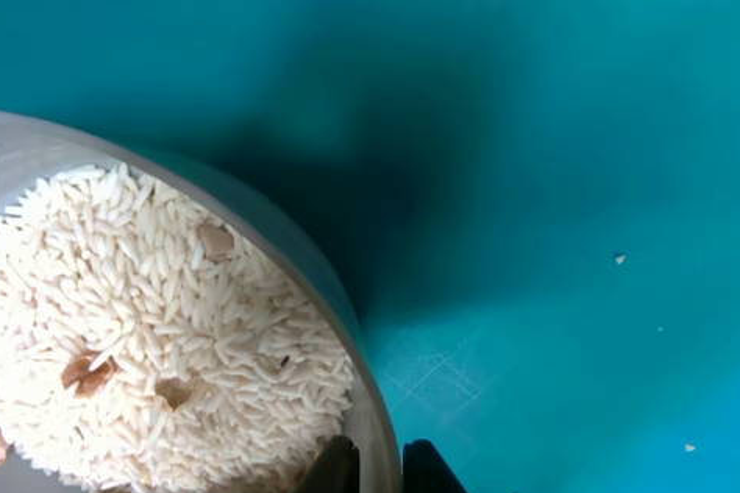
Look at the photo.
If the end effector travels 0.7 inches straight along where it's pointed, does it stop short of the teal tray near (631, 186)? Format: JSON
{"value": true}
Should the arm shift up or down, in the image from its camera, to be aimed at the teal tray near (631, 186)? Format: JSON
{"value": "up"}
The teal tray near (631, 186) is on the left or the right of the end effector? Format: JSON
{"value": "right"}
